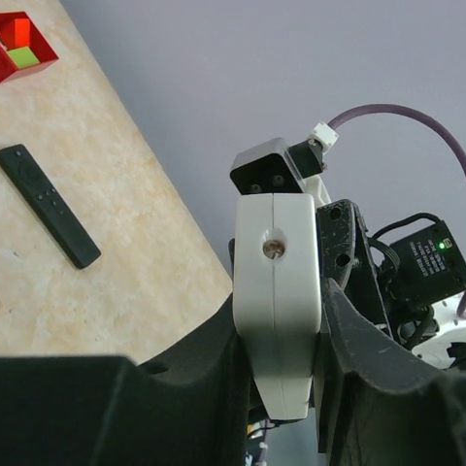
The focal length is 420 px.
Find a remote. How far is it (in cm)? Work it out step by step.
Position in the image: (14, 159)
Edges: (6, 148), (91, 262)
Span in the image = sqrt((91 - 6)**2 + (262 - 148)**2) = 142 px
Real span ~ 15.0 cm
Depth = focal length * real span / span in the image = 420 * 15.0 / 142 = 44.4 cm
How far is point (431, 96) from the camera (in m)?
0.717
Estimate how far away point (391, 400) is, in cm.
5.5
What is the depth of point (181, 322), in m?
0.616
